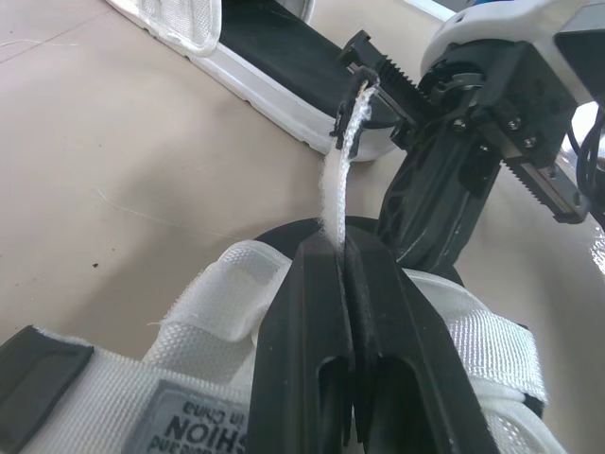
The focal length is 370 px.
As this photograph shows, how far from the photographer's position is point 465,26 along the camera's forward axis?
14.0 centimetres

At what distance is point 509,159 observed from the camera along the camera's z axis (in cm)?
13.7

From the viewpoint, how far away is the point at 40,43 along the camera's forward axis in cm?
18.6

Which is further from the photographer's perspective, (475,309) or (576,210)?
(576,210)

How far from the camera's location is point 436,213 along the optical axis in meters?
0.124

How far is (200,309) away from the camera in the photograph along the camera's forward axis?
0.320ft

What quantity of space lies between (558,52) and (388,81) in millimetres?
56

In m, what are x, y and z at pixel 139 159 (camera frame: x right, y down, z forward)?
(-0.069, -0.027, 0.156)

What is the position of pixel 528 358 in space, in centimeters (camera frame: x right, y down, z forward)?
(5.7, 3.4, 9.4)

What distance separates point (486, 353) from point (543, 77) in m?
0.096

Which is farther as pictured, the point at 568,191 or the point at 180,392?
the point at 568,191

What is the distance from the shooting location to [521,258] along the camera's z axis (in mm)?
201

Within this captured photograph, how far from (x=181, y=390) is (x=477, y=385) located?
2.66 inches

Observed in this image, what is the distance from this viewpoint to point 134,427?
0.067 meters

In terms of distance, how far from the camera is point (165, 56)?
214 mm

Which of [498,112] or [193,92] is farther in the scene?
[193,92]

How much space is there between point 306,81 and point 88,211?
0.406ft
